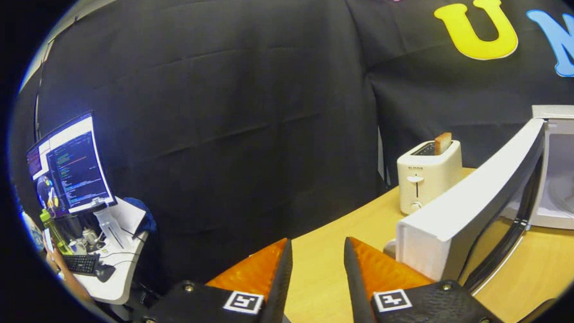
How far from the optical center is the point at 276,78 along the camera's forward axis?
0.814 m

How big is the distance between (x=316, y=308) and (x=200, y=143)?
0.689 m

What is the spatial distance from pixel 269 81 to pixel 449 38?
2.568 ft

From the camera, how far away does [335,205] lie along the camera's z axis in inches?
39.08

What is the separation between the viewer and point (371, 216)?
0.514m

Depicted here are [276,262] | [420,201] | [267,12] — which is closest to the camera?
[276,262]

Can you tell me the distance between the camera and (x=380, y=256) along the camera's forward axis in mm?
102

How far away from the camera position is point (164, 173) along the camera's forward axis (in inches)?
27.16

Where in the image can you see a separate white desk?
(117, 267)

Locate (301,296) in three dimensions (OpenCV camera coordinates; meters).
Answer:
(0.013, 0.261, 0.287)

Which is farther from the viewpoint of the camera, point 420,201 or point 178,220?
point 178,220

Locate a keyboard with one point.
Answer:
(81, 263)

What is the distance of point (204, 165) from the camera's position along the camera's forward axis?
749mm

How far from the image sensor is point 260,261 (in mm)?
109

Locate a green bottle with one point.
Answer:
(51,229)

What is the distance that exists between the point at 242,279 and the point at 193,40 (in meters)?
0.917

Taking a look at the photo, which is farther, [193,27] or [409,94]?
[409,94]

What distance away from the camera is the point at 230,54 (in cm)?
72.6

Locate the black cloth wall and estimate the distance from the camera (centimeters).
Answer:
[211, 99], 72.9 centimeters

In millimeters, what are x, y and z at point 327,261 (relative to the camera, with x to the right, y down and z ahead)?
(74, 231, 375)

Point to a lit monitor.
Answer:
(71, 166)

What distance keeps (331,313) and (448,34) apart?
1.048m
